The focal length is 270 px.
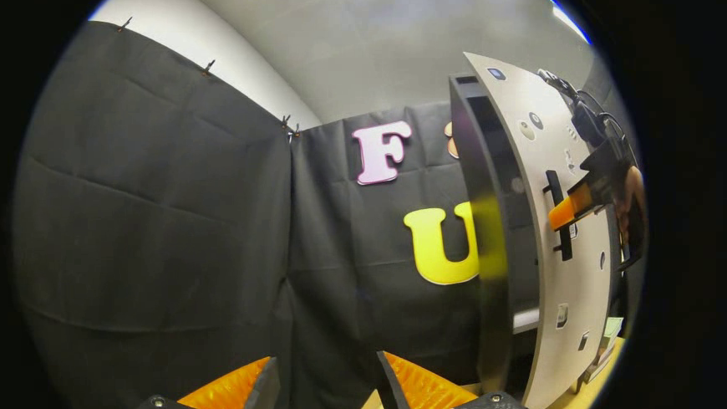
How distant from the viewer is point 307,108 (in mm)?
2856

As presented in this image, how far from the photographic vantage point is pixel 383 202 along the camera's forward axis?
1.062 meters

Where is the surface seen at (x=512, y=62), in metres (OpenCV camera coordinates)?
(1.528, -1.613, 1.937)

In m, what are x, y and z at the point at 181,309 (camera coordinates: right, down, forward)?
(-0.554, 0.360, 0.619)

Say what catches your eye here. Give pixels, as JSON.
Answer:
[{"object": "handle", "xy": [563, 246]}]

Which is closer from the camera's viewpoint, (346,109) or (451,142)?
(451,142)

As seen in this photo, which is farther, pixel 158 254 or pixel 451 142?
pixel 451 142

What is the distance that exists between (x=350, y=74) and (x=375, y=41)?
0.536m

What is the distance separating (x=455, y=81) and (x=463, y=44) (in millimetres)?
1954

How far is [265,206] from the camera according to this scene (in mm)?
1142

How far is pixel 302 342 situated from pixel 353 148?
1.018 metres

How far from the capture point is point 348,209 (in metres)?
1.109

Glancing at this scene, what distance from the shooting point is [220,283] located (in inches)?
31.32

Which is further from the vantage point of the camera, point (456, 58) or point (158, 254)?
point (456, 58)

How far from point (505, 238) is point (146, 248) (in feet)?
2.995

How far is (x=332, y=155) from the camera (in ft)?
4.198

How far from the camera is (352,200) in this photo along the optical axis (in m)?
1.121

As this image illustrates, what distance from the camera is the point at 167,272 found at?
61.7 centimetres
